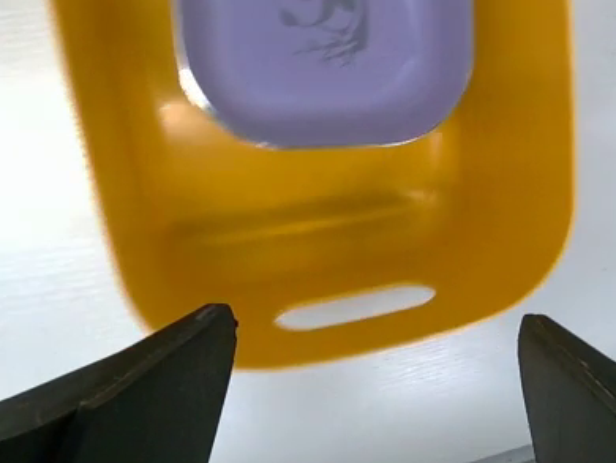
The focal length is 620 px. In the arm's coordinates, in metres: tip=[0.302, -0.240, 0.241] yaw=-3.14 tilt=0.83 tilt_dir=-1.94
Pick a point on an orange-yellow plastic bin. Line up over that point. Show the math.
Orange-yellow plastic bin: at (458, 210)
Spot straight below the gripper: (248, 235)
Offset right in the picture ~ 0.126 m
Offset up in the picture ~ 0.013 m
Picture right, in the arm's axes = (cos(yaw), sin(yaw)) = (cos(-3.14), sin(-3.14)) = (-1.000, -0.002)
Picture up, in the arm's axes = (-sin(yaw), cos(yaw)) = (0.002, -1.000)
Move = offset right * picture right + offset up * picture up = 0.126 * (-1.000, -0.002) + 0.013 * (0.002, -1.000) = (-0.126, -0.013) m
New position = tip + move = (0.302, -0.240) + (-0.126, -0.013) = (0.176, -0.253) m
Distance to move = sqrt((-0.126)**2 + (-0.013)**2) = 0.127 m
Lined up to begin with (within 0.02 m)? 0.127 >= 0.02, so no
